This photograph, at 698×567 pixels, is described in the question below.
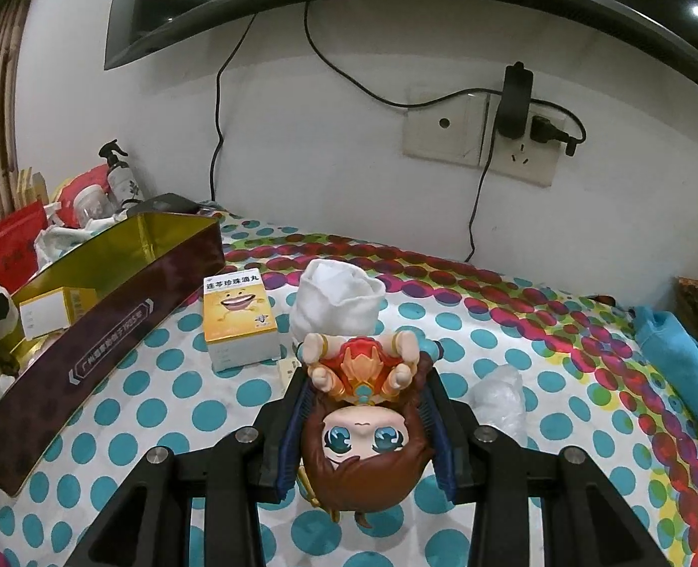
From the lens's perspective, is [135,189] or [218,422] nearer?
[218,422]

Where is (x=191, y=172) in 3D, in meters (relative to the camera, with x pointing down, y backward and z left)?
(-0.194, -0.462, 0.273)

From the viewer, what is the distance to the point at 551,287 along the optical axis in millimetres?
323

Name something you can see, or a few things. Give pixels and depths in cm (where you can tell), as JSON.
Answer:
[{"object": "tin box", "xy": [116, 307], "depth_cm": 18.7}, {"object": "blue cloth", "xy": [679, 353]}, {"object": "doll figurine", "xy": [362, 428], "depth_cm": 8.5}, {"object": "dotted cloth", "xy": [468, 358], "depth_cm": 21.9}]

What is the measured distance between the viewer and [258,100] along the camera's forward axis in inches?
14.09

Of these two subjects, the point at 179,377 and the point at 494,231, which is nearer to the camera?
the point at 179,377

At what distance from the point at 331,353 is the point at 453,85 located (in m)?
0.306

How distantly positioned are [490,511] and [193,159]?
560mm

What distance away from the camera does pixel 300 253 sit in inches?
14.11

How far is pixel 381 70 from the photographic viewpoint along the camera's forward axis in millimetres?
286

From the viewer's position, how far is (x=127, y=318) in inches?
7.86

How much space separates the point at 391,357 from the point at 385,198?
11.40 inches

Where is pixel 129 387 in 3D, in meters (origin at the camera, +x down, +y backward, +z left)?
(0.074, -0.177, 0.163)

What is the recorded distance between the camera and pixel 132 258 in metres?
0.335

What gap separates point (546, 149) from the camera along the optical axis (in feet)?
0.829

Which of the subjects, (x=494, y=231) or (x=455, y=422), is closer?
(x=455, y=422)

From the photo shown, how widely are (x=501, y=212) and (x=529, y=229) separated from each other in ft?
0.126

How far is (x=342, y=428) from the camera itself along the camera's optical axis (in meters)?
0.087
